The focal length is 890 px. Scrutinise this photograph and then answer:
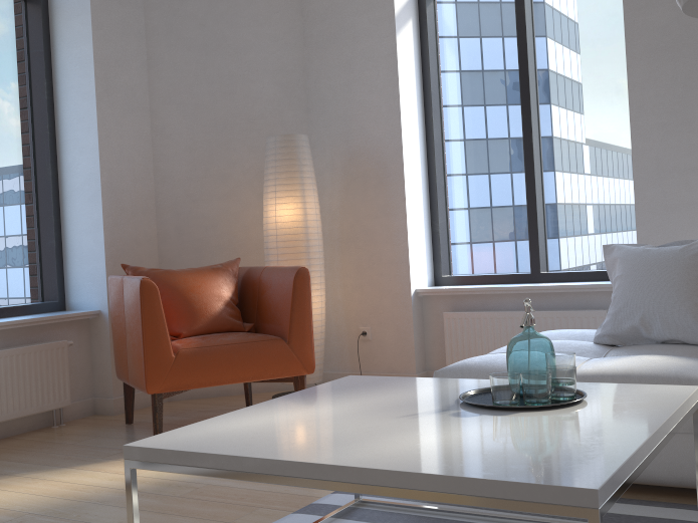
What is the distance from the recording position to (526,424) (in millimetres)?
2089

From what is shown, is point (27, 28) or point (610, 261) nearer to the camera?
point (610, 261)

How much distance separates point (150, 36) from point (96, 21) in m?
0.43

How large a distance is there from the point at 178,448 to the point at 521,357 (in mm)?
958

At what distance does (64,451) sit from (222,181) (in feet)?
6.66

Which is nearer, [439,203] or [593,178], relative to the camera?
[593,178]

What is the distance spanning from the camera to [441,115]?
5700 millimetres

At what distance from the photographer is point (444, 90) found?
5682 mm

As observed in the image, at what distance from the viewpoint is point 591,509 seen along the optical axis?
5.05 ft

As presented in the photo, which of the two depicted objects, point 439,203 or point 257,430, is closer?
point 257,430

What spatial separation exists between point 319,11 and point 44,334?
2.58 meters

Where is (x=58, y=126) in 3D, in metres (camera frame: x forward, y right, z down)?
(5.14, -1.70, -0.79)

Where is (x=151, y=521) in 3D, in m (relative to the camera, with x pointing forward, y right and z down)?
(2.96, -0.66, 0.87)

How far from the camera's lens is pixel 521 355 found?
2420mm

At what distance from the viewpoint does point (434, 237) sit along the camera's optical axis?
18.4 ft

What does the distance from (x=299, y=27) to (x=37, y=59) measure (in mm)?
1624

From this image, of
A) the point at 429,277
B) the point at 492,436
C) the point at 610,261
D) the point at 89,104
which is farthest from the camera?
the point at 429,277

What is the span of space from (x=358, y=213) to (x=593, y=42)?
1689mm

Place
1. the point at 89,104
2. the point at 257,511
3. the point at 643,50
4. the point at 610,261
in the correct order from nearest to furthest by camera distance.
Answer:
the point at 257,511
the point at 610,261
the point at 643,50
the point at 89,104

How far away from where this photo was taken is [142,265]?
526cm

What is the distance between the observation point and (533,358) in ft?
7.91

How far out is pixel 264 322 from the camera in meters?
4.59

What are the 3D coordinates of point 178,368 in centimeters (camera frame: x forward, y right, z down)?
(409, -79, 50)
